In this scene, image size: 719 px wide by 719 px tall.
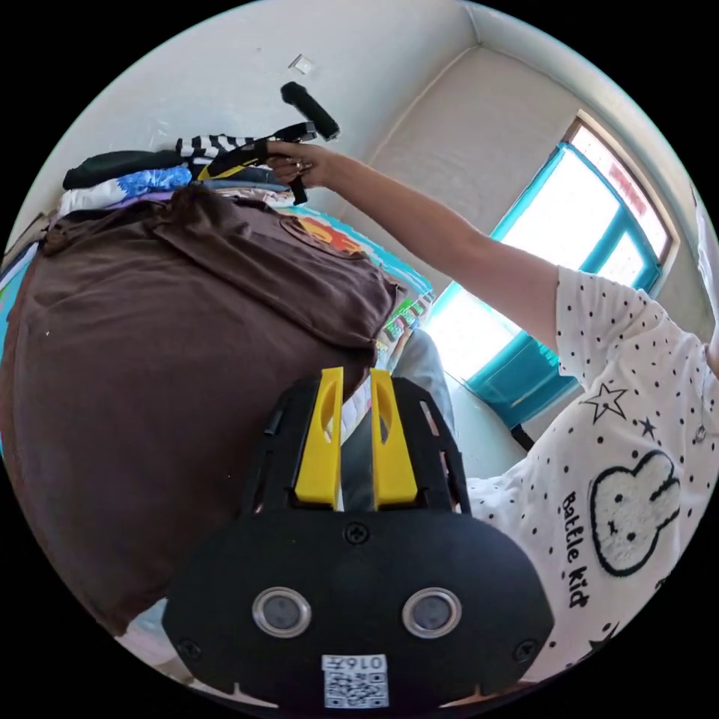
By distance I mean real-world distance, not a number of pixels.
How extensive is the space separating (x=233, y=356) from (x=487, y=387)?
7.170 ft

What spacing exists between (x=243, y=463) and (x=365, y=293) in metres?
0.34

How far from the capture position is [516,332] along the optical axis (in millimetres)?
1580

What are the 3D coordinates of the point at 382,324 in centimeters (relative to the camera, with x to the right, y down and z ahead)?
(3.3, -6.9, 34.2)

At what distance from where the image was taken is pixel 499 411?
192.3cm

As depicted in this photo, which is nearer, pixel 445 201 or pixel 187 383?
pixel 187 383

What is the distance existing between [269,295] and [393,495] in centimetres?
26.5

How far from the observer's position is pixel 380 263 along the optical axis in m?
0.62

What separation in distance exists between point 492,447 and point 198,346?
207.5 cm

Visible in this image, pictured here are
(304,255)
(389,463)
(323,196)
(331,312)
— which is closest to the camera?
(389,463)

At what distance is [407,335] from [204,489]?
0.42 meters

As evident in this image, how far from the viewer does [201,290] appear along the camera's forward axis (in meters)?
0.21

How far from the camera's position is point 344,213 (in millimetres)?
1511

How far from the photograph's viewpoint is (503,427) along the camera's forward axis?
1883mm

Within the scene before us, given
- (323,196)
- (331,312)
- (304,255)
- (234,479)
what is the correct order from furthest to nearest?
(323,196)
(304,255)
(331,312)
(234,479)

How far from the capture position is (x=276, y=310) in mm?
249

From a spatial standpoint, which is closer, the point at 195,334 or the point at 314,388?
the point at 314,388

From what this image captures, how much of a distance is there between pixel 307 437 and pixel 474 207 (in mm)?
1827

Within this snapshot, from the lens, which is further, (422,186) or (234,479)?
(422,186)

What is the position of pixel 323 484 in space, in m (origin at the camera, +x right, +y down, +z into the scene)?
(-0.013, 0.039, 0.063)

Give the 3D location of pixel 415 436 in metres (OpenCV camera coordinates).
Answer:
(0.021, 0.028, 0.080)

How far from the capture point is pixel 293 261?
0.33 meters

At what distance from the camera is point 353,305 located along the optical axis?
0.33 metres
